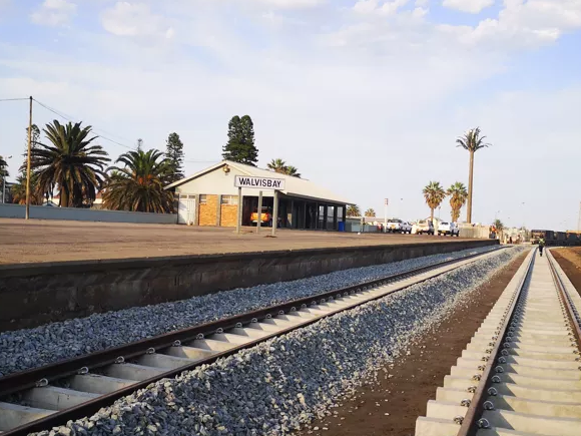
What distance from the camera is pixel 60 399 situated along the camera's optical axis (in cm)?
570

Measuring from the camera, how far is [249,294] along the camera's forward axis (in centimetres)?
1394

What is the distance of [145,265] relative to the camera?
11.5 m

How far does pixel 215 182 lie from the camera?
5080 centimetres

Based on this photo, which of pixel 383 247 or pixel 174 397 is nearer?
pixel 174 397

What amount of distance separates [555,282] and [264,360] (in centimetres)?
1872

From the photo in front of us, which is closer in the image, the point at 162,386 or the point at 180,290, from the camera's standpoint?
the point at 162,386

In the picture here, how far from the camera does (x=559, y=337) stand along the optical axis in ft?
33.4

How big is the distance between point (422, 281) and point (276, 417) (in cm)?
1371

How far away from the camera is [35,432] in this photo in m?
4.64

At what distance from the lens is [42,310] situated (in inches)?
363

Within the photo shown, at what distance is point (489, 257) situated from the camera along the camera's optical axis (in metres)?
39.3

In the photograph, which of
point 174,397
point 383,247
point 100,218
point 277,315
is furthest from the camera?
point 100,218

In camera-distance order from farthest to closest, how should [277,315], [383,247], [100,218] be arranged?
[100,218] → [383,247] → [277,315]

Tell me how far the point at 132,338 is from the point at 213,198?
42.9 metres

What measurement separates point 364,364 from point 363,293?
269 inches

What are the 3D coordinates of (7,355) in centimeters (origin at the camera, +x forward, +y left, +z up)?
(723, 332, -161)

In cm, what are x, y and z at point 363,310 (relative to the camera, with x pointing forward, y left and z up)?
(1176, -142, -179)

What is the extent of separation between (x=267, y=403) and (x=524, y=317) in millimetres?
8050

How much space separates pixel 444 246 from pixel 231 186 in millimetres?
17510

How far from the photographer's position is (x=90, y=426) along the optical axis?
186 inches

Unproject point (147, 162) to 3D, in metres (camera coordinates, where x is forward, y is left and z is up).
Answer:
(58.64, 13.61, 5.25)
